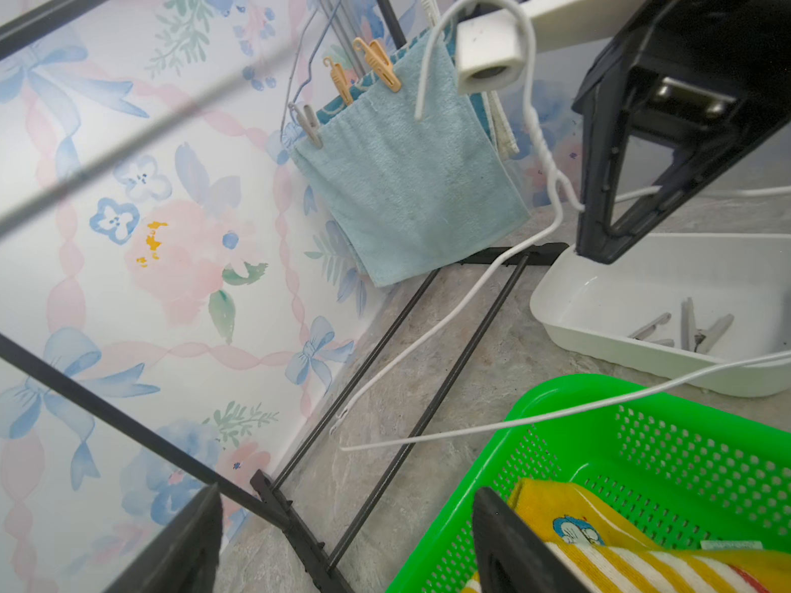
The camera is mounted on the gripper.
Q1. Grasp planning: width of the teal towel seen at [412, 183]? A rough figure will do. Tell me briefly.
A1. Just about 0.29 m.

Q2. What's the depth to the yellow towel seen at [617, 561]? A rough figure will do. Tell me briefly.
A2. 0.23 m.

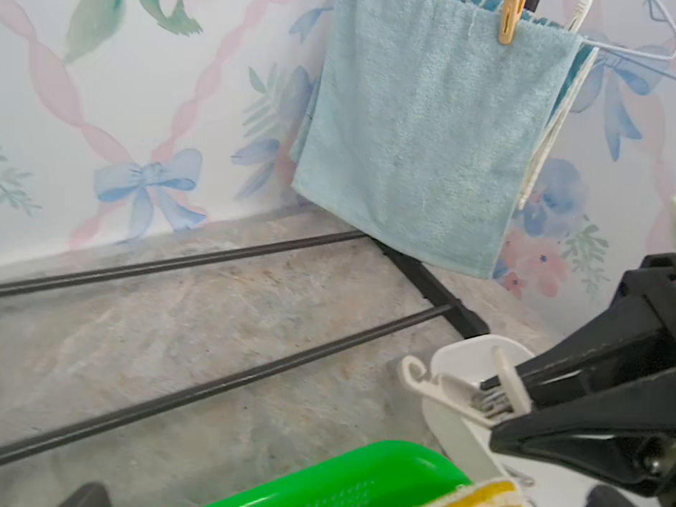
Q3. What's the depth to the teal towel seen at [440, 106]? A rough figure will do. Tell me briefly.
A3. 0.56 m.

